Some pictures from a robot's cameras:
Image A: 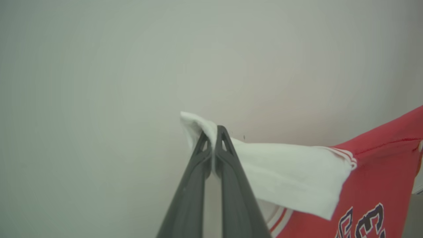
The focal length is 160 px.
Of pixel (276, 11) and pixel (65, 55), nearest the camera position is pixel (65, 55).
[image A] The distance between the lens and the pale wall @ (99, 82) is 20.5 cm.
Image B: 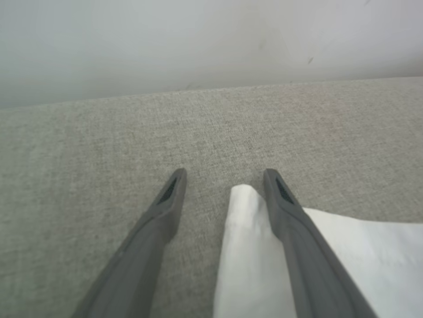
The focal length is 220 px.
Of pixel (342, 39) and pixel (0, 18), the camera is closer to pixel (0, 18).
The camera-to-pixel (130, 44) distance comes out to 19.6 cm.
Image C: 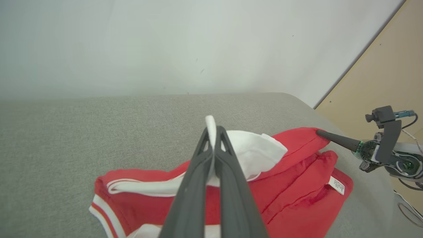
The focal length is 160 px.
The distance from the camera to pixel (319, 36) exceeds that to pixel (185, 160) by 49.7 cm.
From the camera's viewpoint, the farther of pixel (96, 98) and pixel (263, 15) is pixel (263, 15).
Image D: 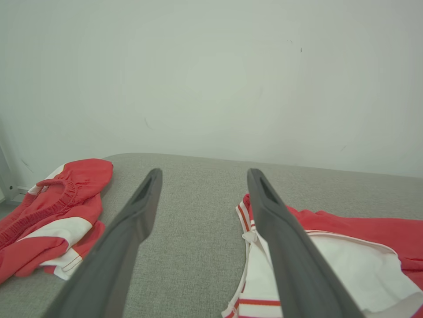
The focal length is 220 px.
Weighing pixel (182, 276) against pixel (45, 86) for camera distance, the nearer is pixel (182, 276).
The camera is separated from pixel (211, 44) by 51.7 cm.
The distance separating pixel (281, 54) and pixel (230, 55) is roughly 12.1 cm.
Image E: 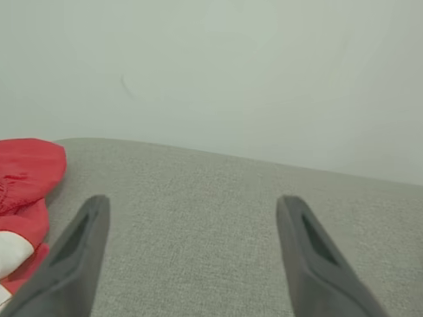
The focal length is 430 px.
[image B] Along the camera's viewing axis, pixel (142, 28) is 18.7 cm out.
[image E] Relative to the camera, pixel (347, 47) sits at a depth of 57.2 cm.
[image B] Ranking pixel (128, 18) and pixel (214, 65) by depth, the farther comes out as pixel (214, 65).
